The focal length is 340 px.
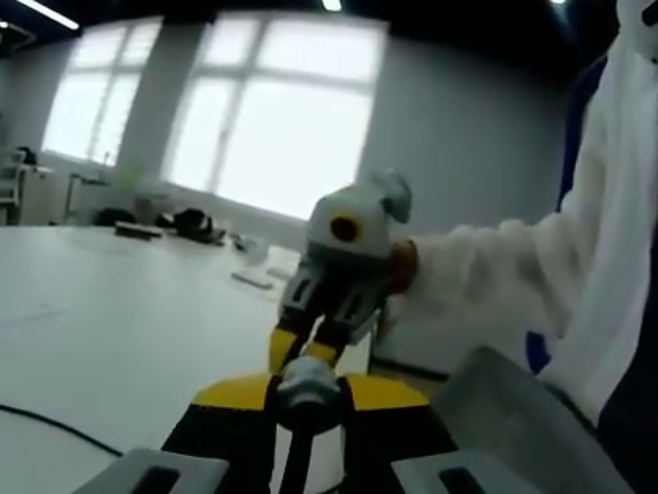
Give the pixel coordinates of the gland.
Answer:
(306,385)

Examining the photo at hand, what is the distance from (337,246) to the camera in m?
0.280

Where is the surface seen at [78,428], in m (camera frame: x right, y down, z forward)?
(-0.288, 0.223, 0.270)

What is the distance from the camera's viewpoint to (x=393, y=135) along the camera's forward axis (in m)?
2.329

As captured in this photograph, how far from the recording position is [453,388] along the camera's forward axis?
329 mm

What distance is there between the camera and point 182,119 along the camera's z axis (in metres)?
2.562

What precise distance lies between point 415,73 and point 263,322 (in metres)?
2.245

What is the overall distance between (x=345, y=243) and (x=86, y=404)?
389 millimetres

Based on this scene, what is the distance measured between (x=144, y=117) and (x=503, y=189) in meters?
3.120

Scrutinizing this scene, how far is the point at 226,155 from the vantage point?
2.541 metres

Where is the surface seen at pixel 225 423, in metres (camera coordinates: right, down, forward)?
(-0.026, 0.046, 0.075)

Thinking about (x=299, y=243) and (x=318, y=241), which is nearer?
(x=318, y=241)

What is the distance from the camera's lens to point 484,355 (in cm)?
32.1

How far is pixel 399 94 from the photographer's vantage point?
2297 mm

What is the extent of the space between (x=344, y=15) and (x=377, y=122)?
104.8cm

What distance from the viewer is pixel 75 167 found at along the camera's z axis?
106.48 inches

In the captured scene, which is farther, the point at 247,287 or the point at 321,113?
the point at 321,113

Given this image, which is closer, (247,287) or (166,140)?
(247,287)
